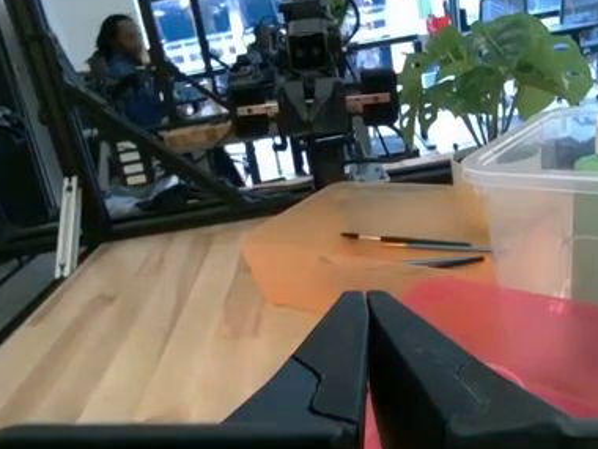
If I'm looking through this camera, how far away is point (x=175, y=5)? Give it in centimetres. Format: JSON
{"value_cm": 471.8}

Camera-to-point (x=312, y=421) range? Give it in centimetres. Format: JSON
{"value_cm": 5.8}

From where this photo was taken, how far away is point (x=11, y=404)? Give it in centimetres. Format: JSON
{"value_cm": 43.2}

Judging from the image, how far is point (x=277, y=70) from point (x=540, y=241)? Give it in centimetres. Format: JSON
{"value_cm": 37.5}

